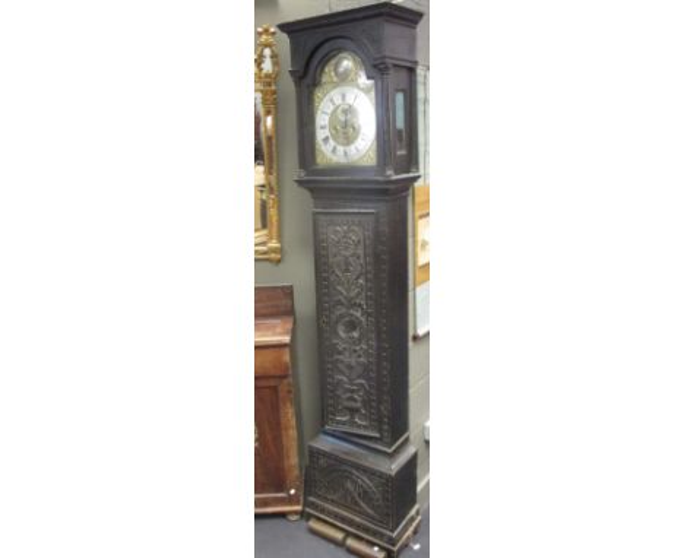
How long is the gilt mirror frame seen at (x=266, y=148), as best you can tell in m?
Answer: 0.88
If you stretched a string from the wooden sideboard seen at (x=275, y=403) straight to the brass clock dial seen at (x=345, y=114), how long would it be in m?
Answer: 1.29
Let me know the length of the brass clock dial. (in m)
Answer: 0.44
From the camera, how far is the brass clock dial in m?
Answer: 3.55
